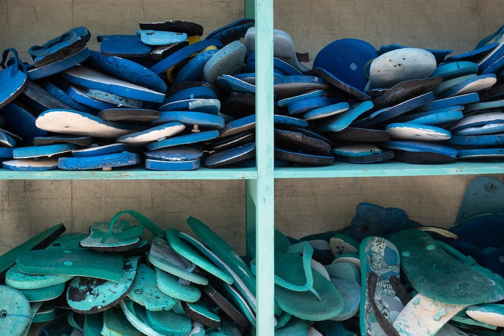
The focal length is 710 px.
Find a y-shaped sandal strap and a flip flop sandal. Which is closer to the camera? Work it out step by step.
Y-shaped sandal strap: pixel (306, 266), depth ≈ 125.6 cm
Flip flop sandal: pixel (82, 124), depth ≈ 112.6 cm
Compare the depths: 112.6 < 125.6
Closer to the camera: flip flop sandal
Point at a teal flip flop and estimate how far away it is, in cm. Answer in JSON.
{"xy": [438, 270], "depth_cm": 129.9}
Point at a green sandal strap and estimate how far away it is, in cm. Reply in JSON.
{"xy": [133, 228], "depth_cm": 132.3}
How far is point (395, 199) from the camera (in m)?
1.596
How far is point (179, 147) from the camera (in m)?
1.191
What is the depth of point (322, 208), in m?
1.583
